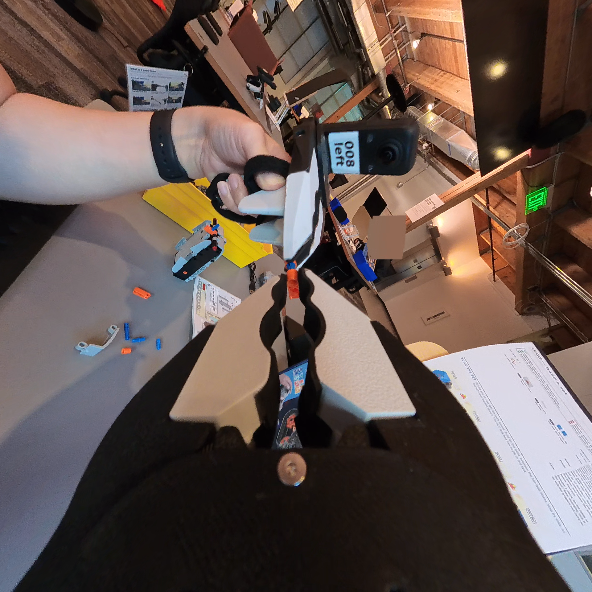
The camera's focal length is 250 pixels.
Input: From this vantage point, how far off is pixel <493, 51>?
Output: Approximately 2147 millimeters.
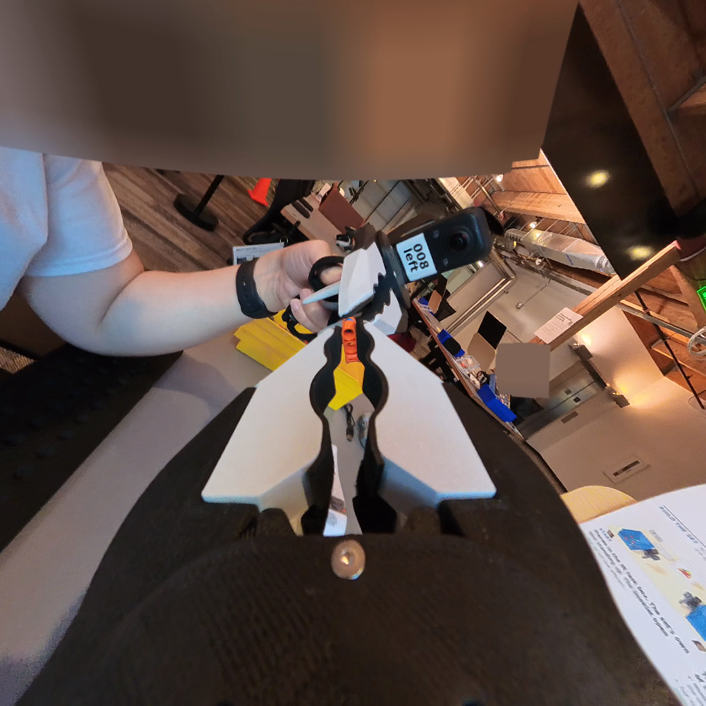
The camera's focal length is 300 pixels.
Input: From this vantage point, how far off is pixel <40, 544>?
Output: Approximately 236 millimeters.
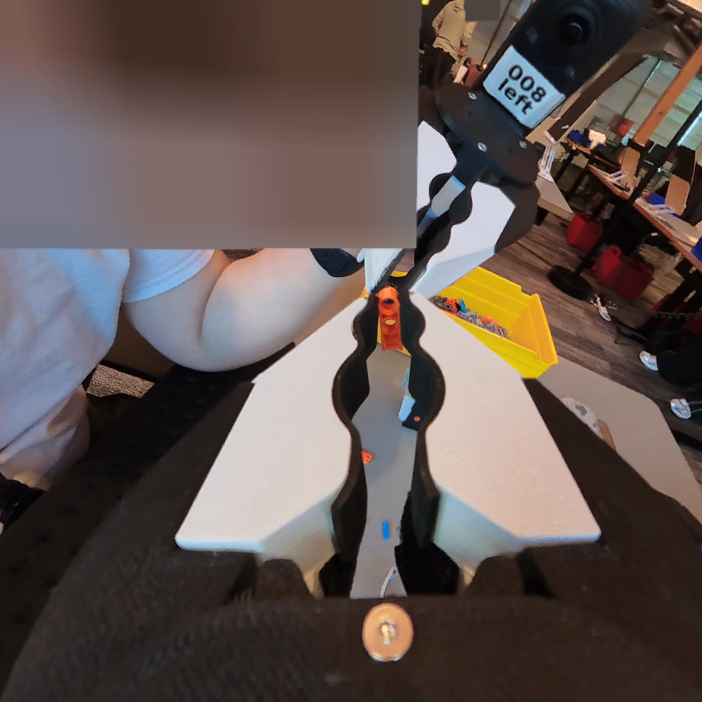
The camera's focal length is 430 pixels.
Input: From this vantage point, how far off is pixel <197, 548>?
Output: Approximately 67 millimeters.
